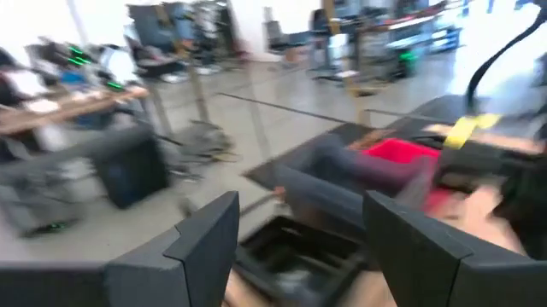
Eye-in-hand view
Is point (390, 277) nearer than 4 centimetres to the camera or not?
no
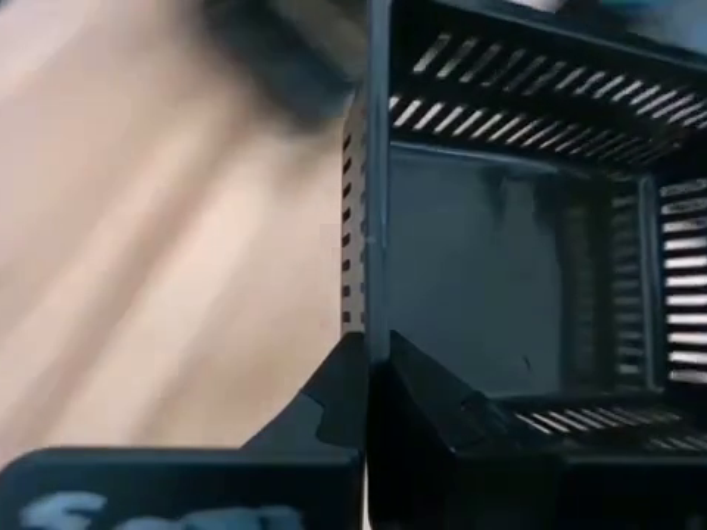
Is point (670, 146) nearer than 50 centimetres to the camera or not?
yes
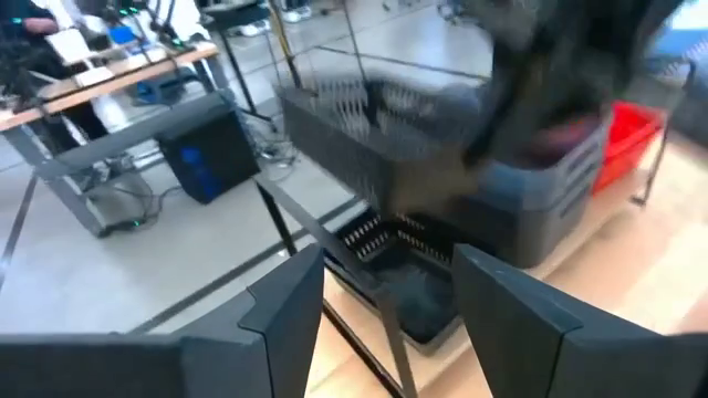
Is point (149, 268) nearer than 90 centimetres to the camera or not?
no
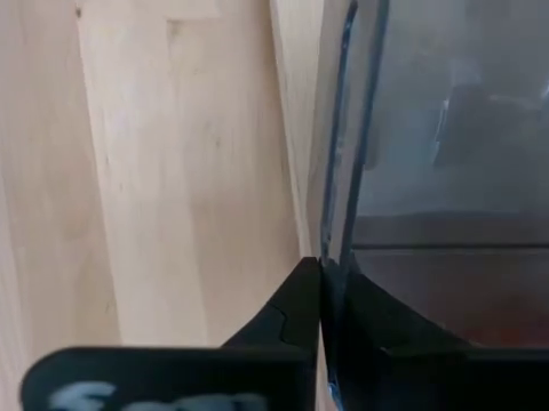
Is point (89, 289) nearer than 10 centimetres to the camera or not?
no
